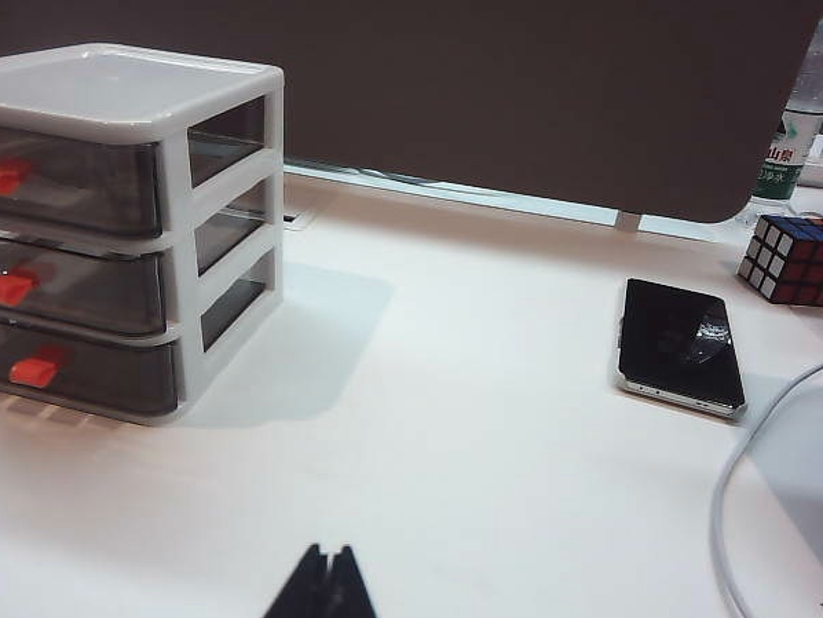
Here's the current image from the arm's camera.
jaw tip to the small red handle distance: 25 centimetres.
